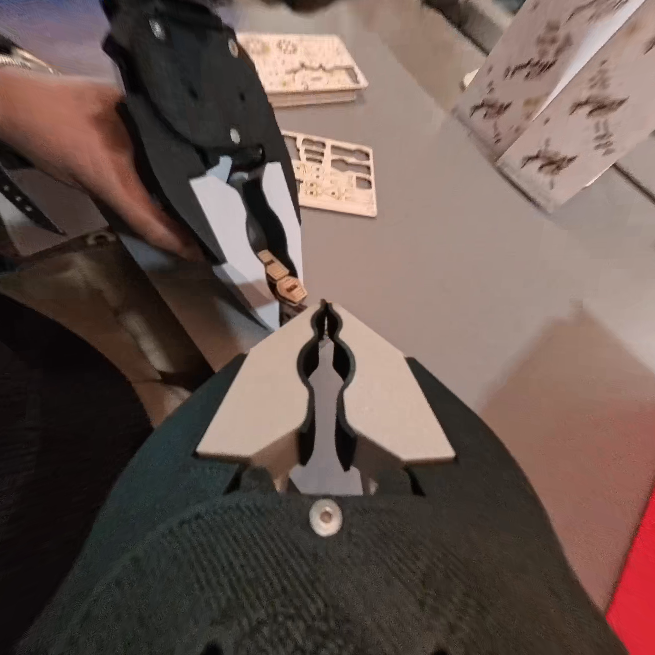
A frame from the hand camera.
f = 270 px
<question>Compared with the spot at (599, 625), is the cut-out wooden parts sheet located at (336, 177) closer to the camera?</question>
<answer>No</answer>
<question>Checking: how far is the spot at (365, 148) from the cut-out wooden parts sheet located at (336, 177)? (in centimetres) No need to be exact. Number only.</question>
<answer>6</answer>
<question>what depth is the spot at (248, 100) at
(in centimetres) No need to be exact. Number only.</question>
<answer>15</answer>
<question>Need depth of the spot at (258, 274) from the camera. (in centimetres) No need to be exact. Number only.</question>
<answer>16</answer>
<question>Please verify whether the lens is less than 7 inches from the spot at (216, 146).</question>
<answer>Yes</answer>
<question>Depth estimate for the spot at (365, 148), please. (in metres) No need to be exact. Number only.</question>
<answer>0.29</answer>
